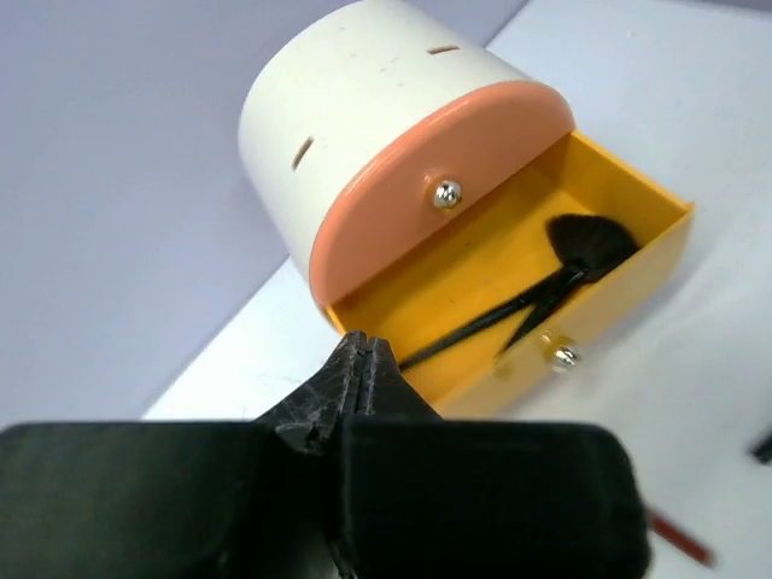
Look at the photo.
> How far must the end effector move forward until its tips are level with the black fan brush at (591, 244)?
[A] 17 centimeters [B] 8 centimeters
[A] 17 centimeters
> To center the gripper on the black fan brush at (591, 244), go left or right?
[A] right [B] left
[A] right
> tool tip to the cream cylinder organizer at (379, 109), distance please
[A] 59 centimeters [B] 33 centimeters [C] 104 centimeters [D] 19 centimeters
[D] 19 centimeters
